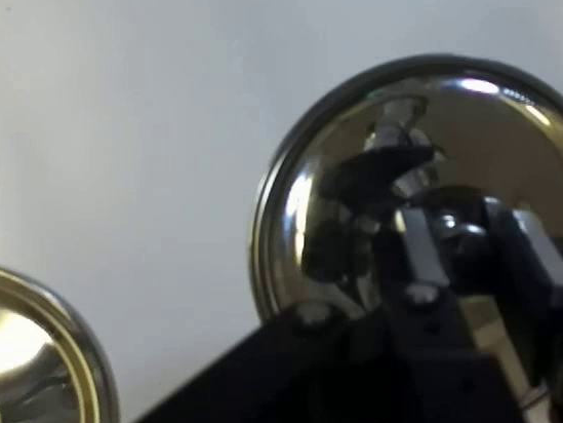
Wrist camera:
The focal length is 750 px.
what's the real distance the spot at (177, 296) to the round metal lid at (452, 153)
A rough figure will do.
106 mm
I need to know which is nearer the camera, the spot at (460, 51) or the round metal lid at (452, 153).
the round metal lid at (452, 153)
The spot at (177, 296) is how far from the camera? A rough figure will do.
242 mm
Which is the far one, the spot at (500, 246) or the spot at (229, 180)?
the spot at (229, 180)
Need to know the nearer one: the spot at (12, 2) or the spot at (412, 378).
the spot at (412, 378)
